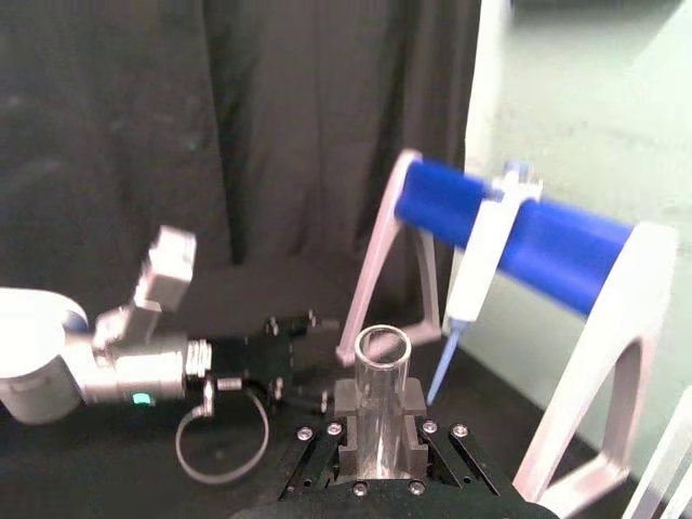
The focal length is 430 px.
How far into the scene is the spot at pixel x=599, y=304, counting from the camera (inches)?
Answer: Roughly 11.4 in from the viewpoint.
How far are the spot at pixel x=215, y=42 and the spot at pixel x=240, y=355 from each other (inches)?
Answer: It comes to 19.8 in.
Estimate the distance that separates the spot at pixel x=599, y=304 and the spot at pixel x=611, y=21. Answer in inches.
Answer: They're about 21.6 in apart.
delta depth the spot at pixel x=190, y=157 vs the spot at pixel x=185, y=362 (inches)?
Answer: The spot at pixel x=190, y=157 is farther by 12.7 in.
